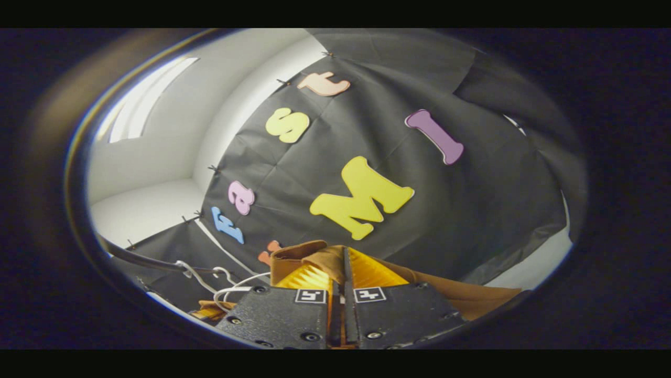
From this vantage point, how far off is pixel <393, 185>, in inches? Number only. 27.2
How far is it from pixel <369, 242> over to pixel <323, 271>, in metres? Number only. 0.758
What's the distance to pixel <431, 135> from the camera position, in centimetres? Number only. 57.6
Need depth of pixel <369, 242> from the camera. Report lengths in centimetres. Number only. 82.3
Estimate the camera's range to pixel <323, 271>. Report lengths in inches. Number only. 4.2
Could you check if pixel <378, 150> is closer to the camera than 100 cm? Yes.
